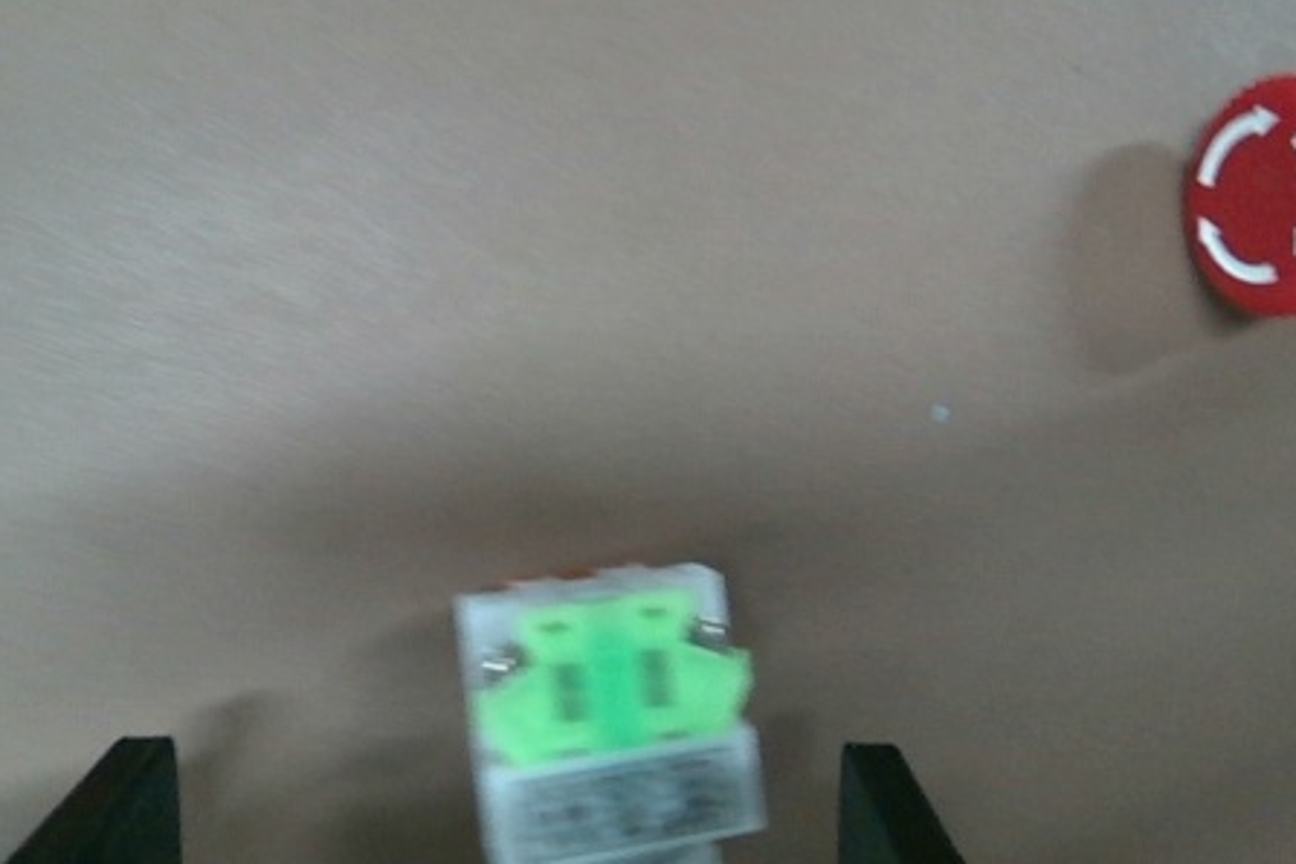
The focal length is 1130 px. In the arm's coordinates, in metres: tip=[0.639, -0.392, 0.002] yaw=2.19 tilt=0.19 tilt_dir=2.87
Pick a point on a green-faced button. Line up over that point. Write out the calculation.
Green-faced button: at (610, 694)
Where the gripper would land: (512, 768)
Gap right in the picture ~ 0.013 m
Gap up in the picture ~ 0.012 m
Picture right, in the arm's axes = (cos(yaw), sin(yaw)) = (cos(2.19), sin(2.19)) = (-0.580, 0.814)
Picture up, in the arm's axes = (-sin(yaw), cos(yaw)) = (-0.814, -0.580)
Move = gap right * picture right + gap up * picture up = 0.013 * (-0.580, 0.814) + 0.012 * (-0.814, -0.580) = (-0.017, 0.004) m
Goal = tip + move = (0.639, -0.392) + (-0.017, 0.004) = (0.622, -0.388) m
Length of the move = sqrt((-0.017)**2 + 0.004**2) = 0.017 m
Lined up already (within 0.02 m)? 0.017 < 0.02, so yes
